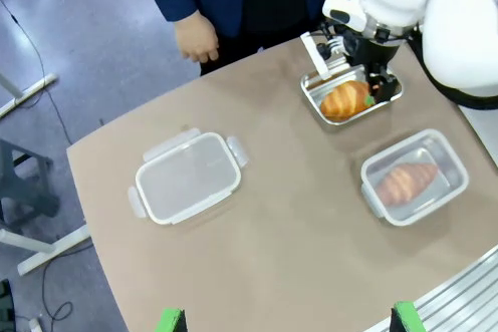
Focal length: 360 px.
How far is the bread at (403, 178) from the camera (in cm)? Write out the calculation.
True size ≈ 6.6 cm
Edges: (393, 168), (419, 194)
Size in the image = √((419 - 393)² + (194 - 168)²) = 37 px
Distance = focal length · true size / size in the image = 360 · 6.6 / 37 = 64.2 cm
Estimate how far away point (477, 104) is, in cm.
41.0
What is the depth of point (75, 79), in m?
1.70
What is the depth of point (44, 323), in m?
1.42
